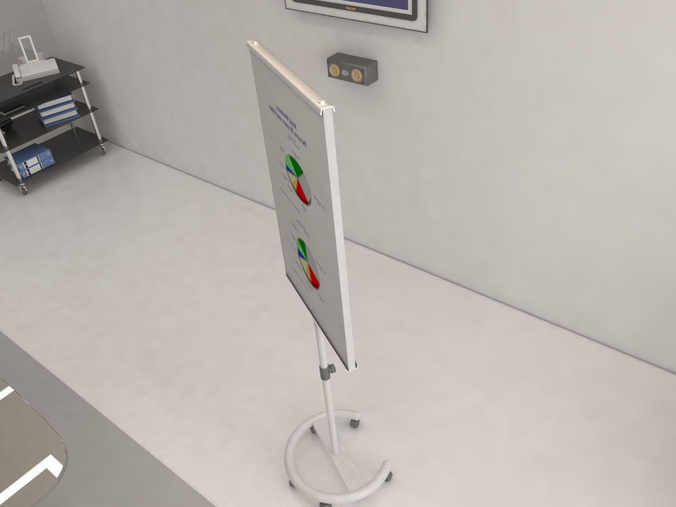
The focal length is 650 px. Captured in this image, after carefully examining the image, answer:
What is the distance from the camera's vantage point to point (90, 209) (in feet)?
18.0

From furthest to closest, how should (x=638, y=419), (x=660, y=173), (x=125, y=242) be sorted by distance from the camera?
(x=125, y=242)
(x=638, y=419)
(x=660, y=173)

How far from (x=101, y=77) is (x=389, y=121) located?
10.7 ft

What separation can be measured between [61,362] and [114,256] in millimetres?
1094

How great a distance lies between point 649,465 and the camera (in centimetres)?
319

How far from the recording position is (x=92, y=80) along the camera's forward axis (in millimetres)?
6065

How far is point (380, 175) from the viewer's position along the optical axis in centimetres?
428

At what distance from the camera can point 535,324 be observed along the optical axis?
4004 millimetres

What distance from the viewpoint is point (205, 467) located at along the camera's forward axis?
3.36 metres

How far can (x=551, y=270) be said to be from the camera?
3.80 m

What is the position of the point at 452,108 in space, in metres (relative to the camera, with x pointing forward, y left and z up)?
(3.64, -0.64, 0.81)

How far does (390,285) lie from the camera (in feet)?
14.4

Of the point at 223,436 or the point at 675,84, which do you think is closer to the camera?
the point at 675,84

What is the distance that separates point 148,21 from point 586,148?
3.48m

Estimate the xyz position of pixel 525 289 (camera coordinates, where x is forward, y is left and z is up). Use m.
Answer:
(4.00, -1.14, -0.22)

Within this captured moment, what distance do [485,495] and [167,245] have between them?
2993 millimetres

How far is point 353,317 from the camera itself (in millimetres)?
4174

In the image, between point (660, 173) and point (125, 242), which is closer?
point (660, 173)

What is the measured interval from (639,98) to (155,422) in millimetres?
2964

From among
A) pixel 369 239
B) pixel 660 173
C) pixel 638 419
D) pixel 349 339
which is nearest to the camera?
pixel 349 339

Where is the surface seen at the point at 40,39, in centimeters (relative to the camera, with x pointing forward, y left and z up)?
(600, 276, 199)

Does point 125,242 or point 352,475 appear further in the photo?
point 125,242

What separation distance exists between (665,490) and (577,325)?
1067 millimetres
